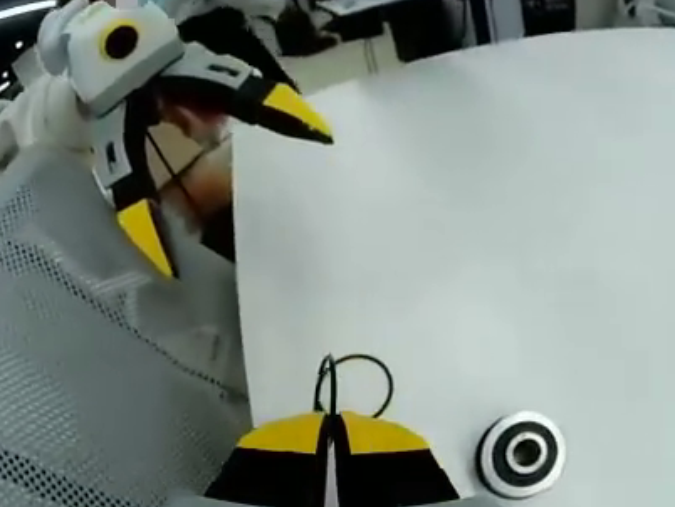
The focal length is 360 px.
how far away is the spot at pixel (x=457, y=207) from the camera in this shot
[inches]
10.2
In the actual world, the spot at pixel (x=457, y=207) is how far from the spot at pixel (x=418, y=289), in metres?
0.080
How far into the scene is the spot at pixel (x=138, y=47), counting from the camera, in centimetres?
16.3
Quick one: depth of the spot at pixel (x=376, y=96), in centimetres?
42.5
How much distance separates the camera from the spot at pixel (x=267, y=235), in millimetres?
294
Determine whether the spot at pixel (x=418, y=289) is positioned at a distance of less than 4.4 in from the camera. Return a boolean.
false
